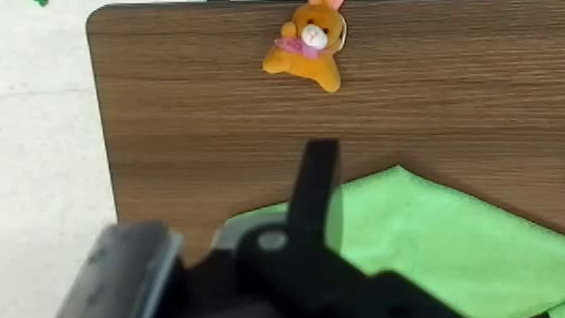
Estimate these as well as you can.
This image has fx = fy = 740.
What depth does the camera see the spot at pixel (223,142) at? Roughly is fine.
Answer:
63 centimetres.
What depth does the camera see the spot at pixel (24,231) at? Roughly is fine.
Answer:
157 centimetres.
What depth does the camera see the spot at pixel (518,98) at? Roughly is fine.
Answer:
58 centimetres.
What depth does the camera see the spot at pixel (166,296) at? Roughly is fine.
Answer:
11 centimetres.
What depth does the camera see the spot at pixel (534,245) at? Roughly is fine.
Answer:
62 centimetres.
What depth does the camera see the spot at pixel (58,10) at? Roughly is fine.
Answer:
136 centimetres.
